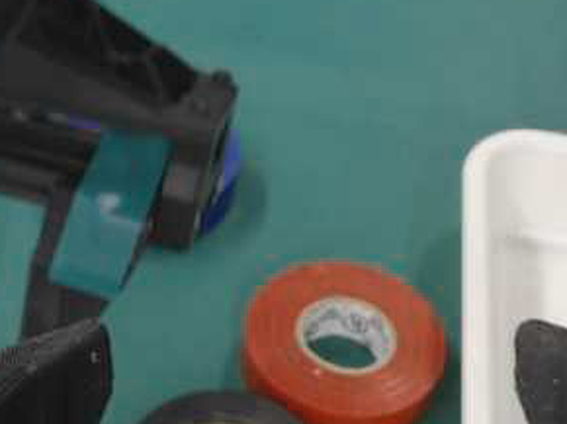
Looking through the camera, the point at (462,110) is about 0.569 m away.
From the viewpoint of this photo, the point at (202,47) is 0.579 m away.
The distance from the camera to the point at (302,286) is 0.457 m.
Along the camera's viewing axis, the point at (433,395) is 0.439 m out.
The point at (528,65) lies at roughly 0.600 m from the camera.
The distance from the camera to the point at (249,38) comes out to 0.589 m.
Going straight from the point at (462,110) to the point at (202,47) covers 0.120 m.
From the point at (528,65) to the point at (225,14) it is 0.144 m.
